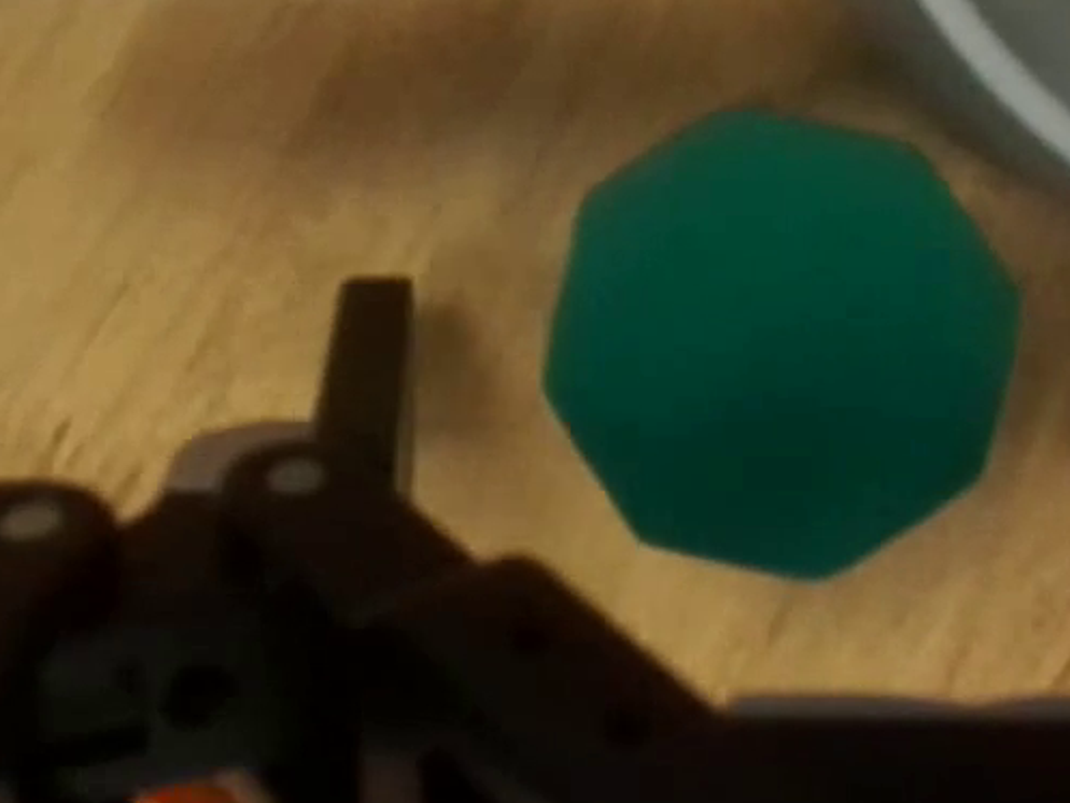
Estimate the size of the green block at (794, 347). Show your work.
Physical span ≈ 3.7 cm
Edges: (560, 297), (1004, 393)
Apparent span = √((1004 - 560)² + (393 - 297)²) = 454 px
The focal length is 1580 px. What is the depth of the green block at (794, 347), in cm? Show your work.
Distance = focal length · physical span / apparent span = 1580 · 3.7 / 454 = 12.9 cm
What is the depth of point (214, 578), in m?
0.11
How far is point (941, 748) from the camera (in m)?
0.09
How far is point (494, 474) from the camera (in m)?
0.17
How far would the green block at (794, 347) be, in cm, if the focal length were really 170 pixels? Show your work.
Distance = focal length · physical span / apparent span = 170 · 3.7 / 454 = 1.4 cm
